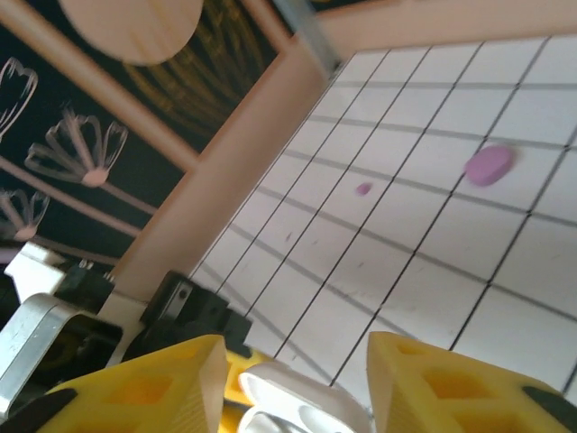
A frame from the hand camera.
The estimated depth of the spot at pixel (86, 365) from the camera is 15 cm.
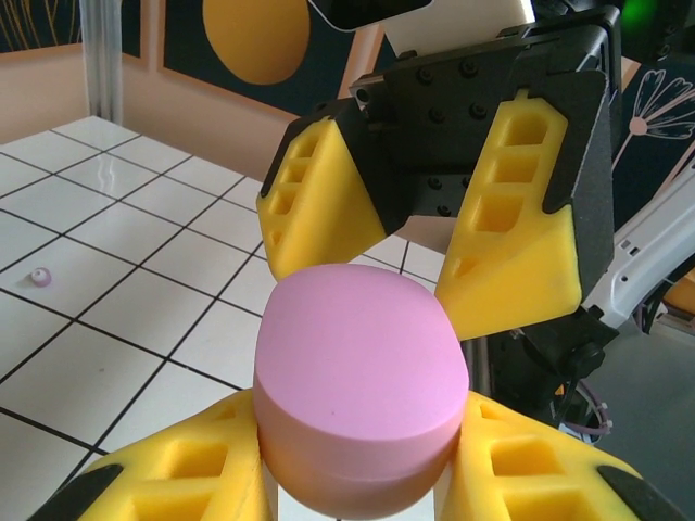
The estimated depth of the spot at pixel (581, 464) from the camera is 6 cm.
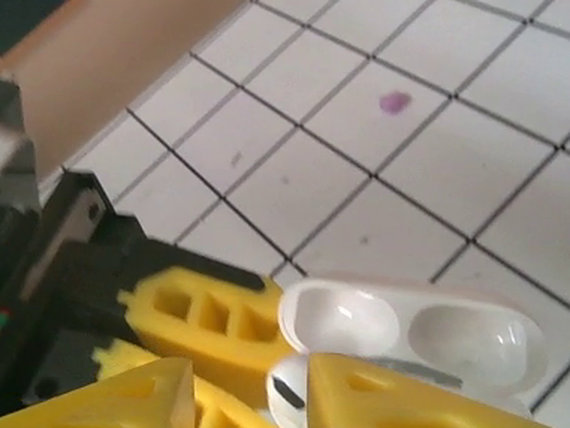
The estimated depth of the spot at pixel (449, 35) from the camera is 56 cm.
